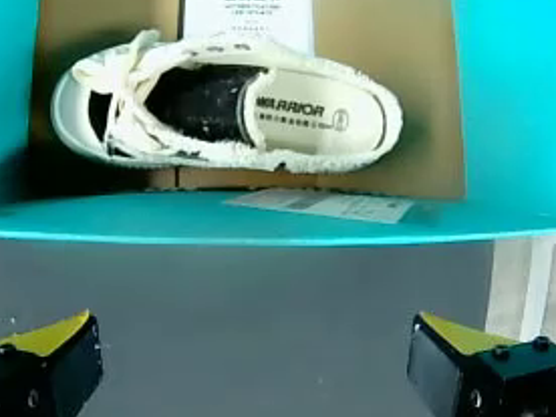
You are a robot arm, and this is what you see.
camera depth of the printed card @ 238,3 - 33.1cm.
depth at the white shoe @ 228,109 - 26.0cm.
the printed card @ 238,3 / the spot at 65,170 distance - 20.7cm.
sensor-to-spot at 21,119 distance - 30.7cm.
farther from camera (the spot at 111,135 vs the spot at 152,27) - The spot at 152,27.
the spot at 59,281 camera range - 34.5cm.
